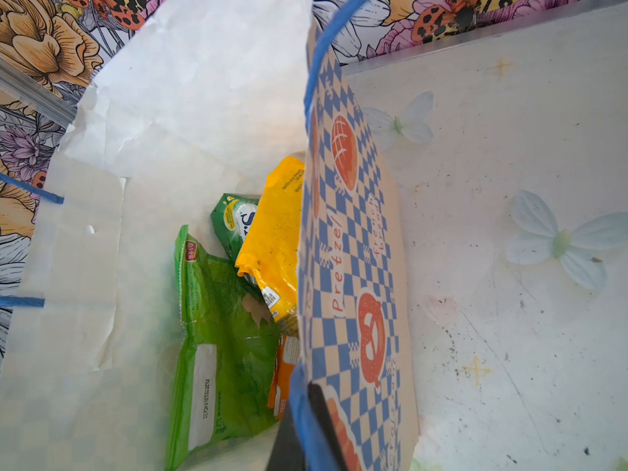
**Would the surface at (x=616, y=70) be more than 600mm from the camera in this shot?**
No.

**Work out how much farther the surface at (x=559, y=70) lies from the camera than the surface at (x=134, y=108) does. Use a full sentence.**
The surface at (x=559, y=70) is more remote from the camera than the surface at (x=134, y=108) by 148mm.

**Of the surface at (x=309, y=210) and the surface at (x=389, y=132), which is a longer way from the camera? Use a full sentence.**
Of the surface at (x=309, y=210) and the surface at (x=389, y=132), the one with the larger depth is the surface at (x=389, y=132).

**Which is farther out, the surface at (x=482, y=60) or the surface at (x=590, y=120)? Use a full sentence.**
Comparing the surface at (x=482, y=60) with the surface at (x=590, y=120), the object at greater depth is the surface at (x=482, y=60).

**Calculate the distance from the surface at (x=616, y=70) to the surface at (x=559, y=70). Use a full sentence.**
As the crow flies, the surface at (x=616, y=70) to the surface at (x=559, y=70) is 51mm.

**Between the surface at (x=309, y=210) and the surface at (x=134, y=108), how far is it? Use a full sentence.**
The straight-line distance between the surface at (x=134, y=108) and the surface at (x=309, y=210) is 184mm.

